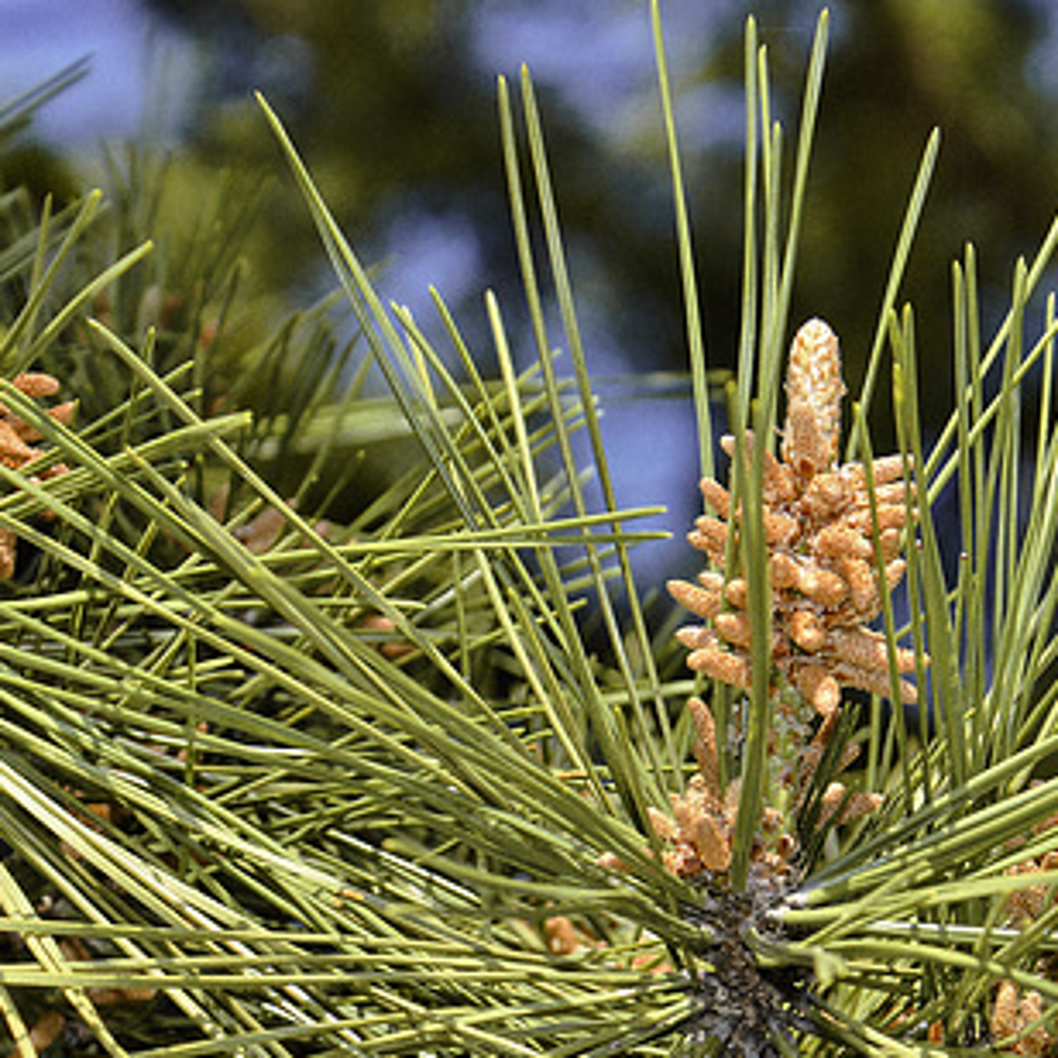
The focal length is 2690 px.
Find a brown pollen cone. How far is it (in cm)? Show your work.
Position in the image: (808, 554)
Opposite edges: (802, 699), (819, 321)
Apparent size = √((819 − 802)² + (699 − 321)²) = 378 px
True size ≈ 5.2 cm
Depth = focal length × true size ÷ apparent size = 2690 × 5.2 ÷ 378 = 37.0 cm
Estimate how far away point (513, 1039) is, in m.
0.356
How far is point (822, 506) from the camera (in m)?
0.371
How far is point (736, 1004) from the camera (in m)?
0.364
